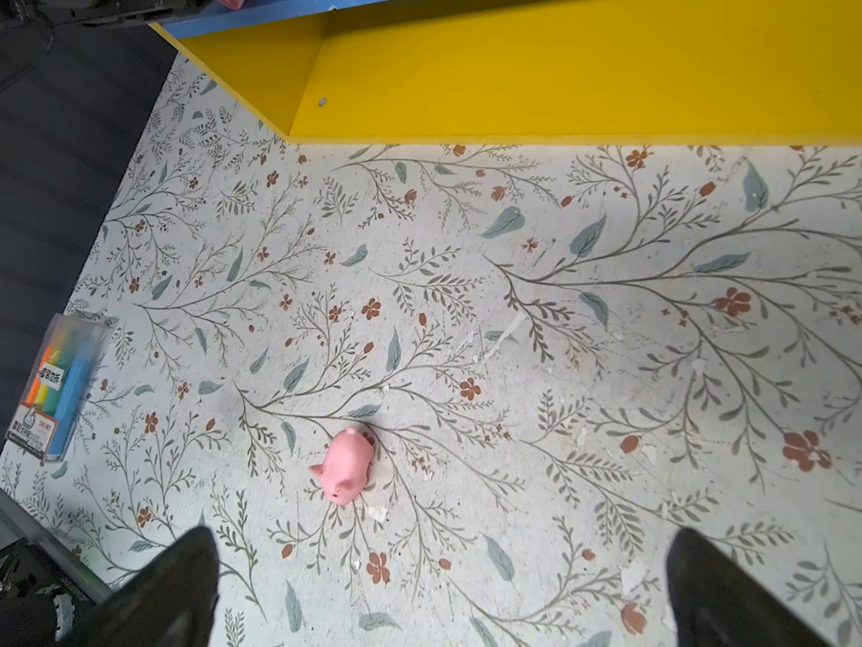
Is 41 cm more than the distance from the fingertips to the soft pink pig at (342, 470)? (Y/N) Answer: Y
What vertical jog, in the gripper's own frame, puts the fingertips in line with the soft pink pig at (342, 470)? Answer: down by 14.5 cm
